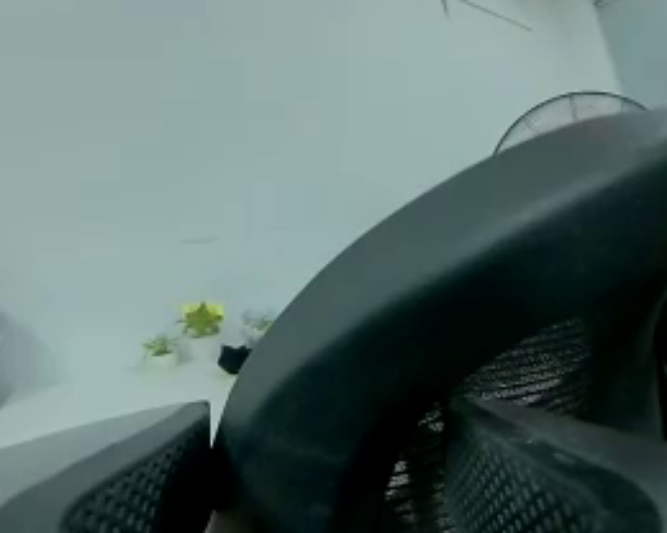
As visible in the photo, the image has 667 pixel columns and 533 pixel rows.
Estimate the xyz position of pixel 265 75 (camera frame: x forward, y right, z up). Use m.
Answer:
(1.212, -0.233, 0.649)

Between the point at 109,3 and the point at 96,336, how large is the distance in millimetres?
1000

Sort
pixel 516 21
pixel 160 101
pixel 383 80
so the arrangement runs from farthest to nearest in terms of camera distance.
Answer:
pixel 516 21, pixel 383 80, pixel 160 101

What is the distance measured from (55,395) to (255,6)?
4.488ft

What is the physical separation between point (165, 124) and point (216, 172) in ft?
0.694

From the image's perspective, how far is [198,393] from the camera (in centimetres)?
80.3

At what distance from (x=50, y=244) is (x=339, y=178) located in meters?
0.931

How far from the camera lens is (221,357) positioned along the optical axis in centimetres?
84.9

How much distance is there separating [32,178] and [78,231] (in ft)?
0.630

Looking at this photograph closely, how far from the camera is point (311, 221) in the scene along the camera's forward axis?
128.0 centimetres

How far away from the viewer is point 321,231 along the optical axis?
4.255 feet

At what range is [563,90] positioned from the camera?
237.5cm

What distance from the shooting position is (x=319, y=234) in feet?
4.244

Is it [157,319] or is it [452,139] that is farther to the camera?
[452,139]

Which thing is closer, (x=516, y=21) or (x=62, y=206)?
(x=62, y=206)

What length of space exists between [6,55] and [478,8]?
2.338 metres

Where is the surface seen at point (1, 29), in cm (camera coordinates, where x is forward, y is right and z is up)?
(77.5, -95.6, 64.9)

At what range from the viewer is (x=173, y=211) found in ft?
3.439

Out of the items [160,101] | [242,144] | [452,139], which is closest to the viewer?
[160,101]

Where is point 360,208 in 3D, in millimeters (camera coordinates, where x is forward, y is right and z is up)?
(1387, 98, 208)

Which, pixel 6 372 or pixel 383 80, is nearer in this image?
pixel 6 372

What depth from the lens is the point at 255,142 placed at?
1184 millimetres

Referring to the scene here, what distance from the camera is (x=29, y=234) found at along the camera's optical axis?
0.848 m
